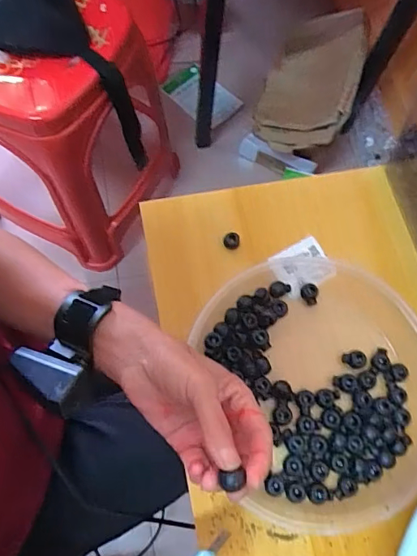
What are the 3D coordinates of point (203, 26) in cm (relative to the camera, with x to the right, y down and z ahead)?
(-1.2, -56.9, 101.7)

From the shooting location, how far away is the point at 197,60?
1.092 metres

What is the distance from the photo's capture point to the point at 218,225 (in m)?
0.468

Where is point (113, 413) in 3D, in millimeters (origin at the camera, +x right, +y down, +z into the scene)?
(-96, 136, 459)

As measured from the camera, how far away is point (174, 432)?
33.0cm

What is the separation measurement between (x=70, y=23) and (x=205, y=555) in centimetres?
61.0

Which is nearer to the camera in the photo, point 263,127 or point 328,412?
point 328,412

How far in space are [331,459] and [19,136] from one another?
0.538 m

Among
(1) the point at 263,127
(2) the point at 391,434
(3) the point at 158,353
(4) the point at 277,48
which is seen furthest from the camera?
(4) the point at 277,48

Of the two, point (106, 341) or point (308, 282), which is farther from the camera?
point (308, 282)

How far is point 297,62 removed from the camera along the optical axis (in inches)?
40.23

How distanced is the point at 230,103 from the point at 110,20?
54.4 centimetres

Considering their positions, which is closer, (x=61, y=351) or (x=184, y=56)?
(x=61, y=351)

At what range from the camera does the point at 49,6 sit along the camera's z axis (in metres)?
0.573

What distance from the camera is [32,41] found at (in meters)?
0.586

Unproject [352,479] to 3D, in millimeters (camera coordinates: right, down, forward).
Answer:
(126, 177, 407)

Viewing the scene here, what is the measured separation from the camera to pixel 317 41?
997 millimetres

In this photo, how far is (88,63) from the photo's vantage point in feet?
1.938

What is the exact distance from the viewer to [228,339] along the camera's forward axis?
0.424 meters

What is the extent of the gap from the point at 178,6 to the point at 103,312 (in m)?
0.859

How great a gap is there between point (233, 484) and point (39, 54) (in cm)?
56.5

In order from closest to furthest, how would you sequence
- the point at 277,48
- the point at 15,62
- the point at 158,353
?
the point at 158,353 → the point at 15,62 → the point at 277,48

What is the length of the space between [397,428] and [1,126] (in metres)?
0.585
